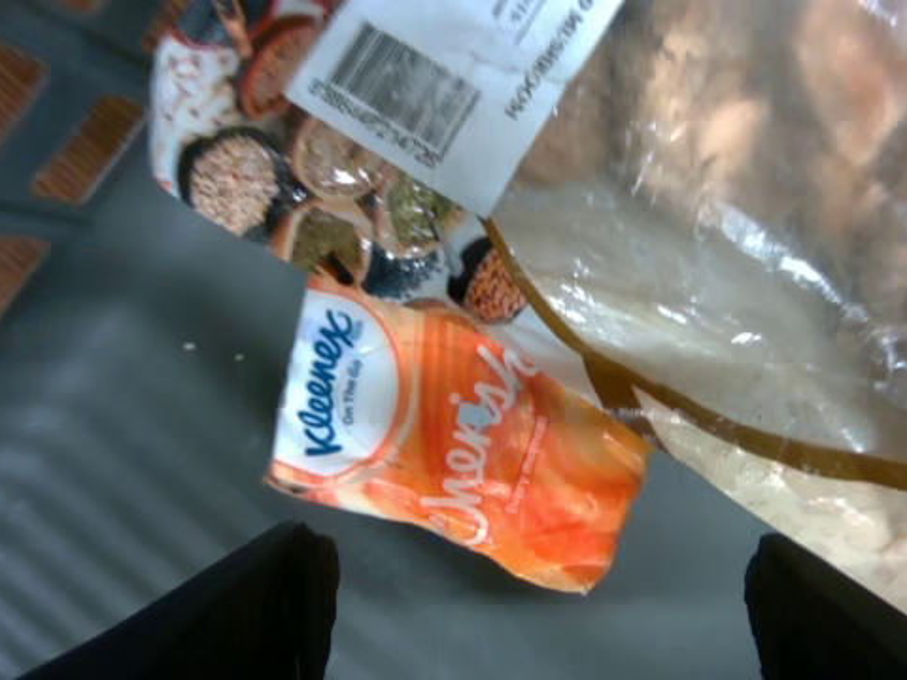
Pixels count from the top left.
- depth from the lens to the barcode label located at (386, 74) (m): 0.097
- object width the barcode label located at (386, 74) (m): 0.011
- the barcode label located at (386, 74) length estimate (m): 0.022
